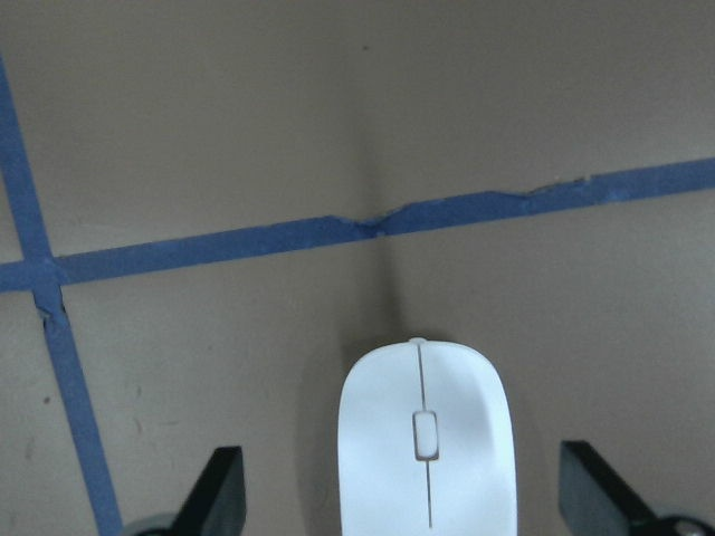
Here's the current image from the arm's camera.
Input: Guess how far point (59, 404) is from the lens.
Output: 18.6cm
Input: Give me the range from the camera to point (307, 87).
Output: 16.6cm
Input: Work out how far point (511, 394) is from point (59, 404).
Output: 16.3cm
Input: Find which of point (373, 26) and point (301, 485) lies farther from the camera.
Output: point (301, 485)
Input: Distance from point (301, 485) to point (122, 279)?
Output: 9.8cm
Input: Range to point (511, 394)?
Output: 18.4cm
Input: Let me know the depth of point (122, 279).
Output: 17.8cm
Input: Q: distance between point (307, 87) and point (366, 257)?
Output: 5.9cm
